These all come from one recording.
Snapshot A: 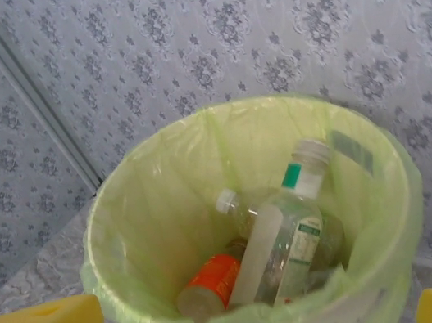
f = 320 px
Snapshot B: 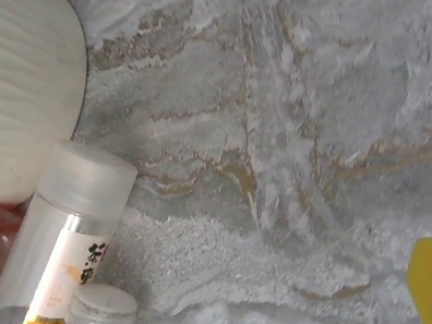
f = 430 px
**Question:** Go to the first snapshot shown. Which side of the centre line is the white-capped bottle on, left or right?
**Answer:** right

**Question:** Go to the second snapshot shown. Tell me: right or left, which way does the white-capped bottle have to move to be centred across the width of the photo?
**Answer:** right

